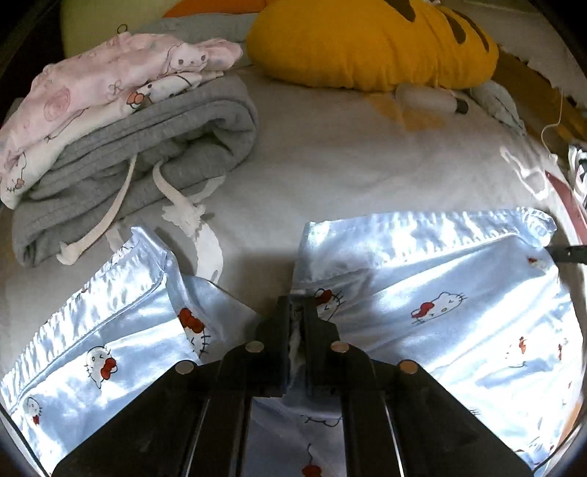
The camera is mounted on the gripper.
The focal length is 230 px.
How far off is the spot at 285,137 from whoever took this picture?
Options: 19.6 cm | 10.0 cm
19.6 cm
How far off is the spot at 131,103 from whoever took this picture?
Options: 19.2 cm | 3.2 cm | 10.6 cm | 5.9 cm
10.6 cm
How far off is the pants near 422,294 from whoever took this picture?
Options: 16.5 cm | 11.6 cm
11.6 cm
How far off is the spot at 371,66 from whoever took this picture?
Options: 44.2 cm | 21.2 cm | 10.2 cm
21.2 cm
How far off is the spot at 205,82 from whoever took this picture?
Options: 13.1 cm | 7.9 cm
13.1 cm
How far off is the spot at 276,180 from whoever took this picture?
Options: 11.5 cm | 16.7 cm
16.7 cm
